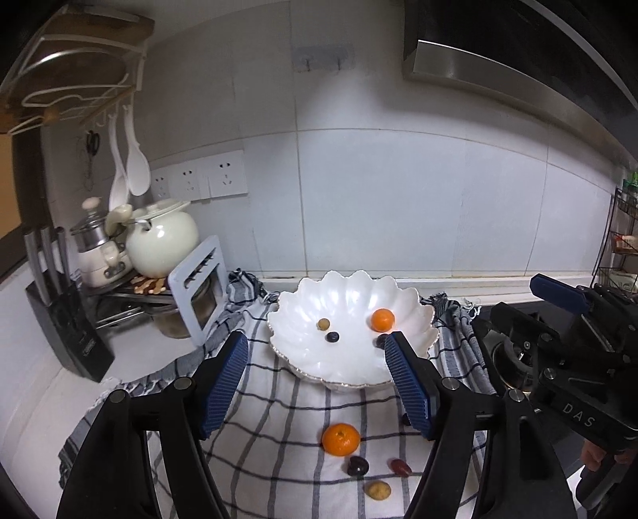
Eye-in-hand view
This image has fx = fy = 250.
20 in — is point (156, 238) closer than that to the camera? Yes
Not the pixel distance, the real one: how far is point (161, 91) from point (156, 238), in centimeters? Close to 35.1 cm.
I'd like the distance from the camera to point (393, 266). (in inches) Maybe 20.9 in.
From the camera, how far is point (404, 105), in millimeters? 360 mm.
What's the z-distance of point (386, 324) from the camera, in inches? About 17.0 in.
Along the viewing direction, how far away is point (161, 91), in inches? Close to 14.0 in.
